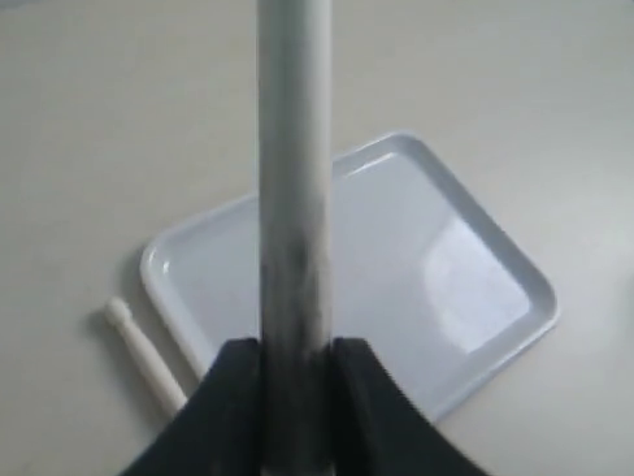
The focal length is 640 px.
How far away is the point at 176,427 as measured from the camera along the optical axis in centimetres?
8.5

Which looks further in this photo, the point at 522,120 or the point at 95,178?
the point at 522,120

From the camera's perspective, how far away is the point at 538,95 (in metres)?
0.61

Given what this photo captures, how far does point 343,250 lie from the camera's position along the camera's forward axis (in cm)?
45.9

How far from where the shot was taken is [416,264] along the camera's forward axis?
0.47 meters

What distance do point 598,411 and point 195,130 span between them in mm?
346

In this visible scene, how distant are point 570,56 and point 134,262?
49.3 centimetres

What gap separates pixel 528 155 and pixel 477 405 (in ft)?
0.79

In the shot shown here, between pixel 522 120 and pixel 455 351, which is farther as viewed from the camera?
pixel 522 120

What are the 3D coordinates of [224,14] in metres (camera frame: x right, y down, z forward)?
(-0.082, -0.197, 0.556)

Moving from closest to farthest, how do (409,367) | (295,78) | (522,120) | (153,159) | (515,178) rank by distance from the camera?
(295,78)
(409,367)
(153,159)
(515,178)
(522,120)

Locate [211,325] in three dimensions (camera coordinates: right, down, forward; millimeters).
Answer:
(-67, 55, 401)

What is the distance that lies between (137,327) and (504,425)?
0.792 feet

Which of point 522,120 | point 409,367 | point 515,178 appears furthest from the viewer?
point 522,120

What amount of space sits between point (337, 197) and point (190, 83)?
15.1 centimetres

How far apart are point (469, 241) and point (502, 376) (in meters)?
0.10

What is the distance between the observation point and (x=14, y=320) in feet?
1.23

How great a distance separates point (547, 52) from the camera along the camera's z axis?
653 millimetres

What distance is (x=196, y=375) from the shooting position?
1.255 feet

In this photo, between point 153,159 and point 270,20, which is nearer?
point 270,20

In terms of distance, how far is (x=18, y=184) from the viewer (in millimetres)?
419

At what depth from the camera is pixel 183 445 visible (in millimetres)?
81

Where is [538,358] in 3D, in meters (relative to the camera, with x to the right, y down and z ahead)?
(0.154, 0.083, 0.458)
